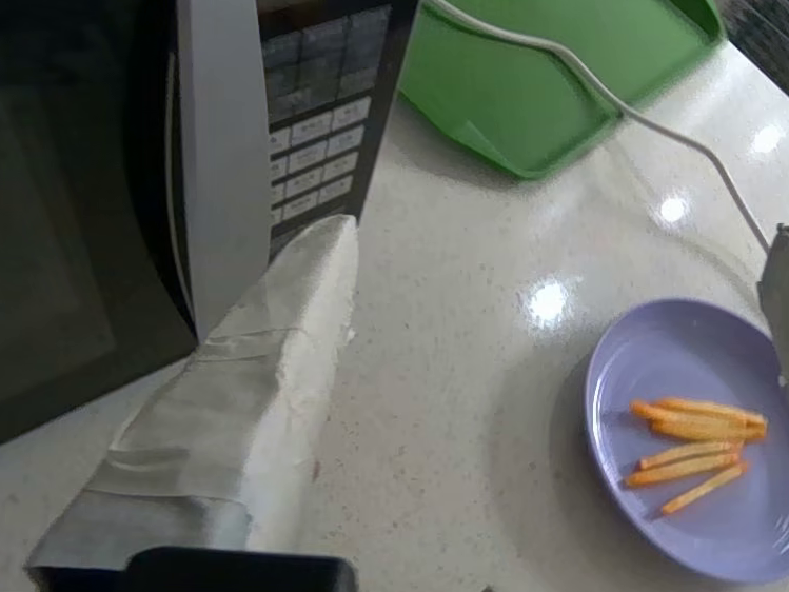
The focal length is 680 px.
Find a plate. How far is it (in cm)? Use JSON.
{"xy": [678, 350], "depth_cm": 48.4}
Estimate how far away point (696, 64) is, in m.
0.65
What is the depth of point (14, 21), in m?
0.17
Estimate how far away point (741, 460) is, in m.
0.46
